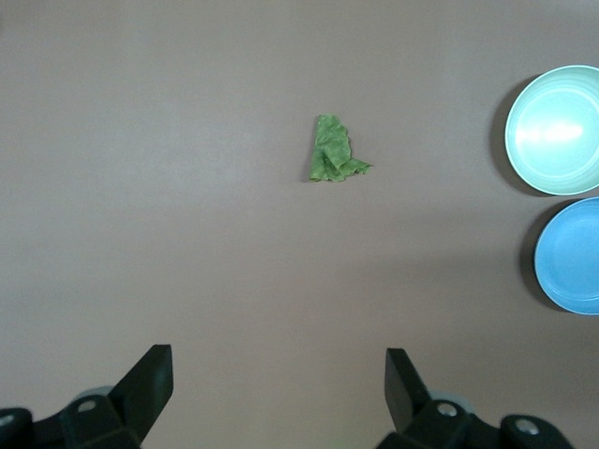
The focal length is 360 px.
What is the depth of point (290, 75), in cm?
58.8
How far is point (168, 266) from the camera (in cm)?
63.3
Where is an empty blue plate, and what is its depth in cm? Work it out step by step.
Location: (571, 255)
Edges: (566, 208), (566, 309)
Apparent size = 309 − 208 = 101 px
Actual size ≈ 17.1 cm
Depth = focal length × actual size / apparent size = 360 × 17.1 / 101 = 61.0 cm
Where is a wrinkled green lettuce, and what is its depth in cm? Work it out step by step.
Location: (334, 152)
Edges: (339, 181), (341, 124)
Apparent size = √((341 − 339)² + (181 − 124)²) = 57 px
Actual size ≈ 9.3 cm
Depth = focal length × actual size / apparent size = 360 × 9.3 / 57 = 58.7 cm
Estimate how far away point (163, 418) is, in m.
0.668
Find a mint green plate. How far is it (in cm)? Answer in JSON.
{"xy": [554, 129], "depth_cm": 58.1}
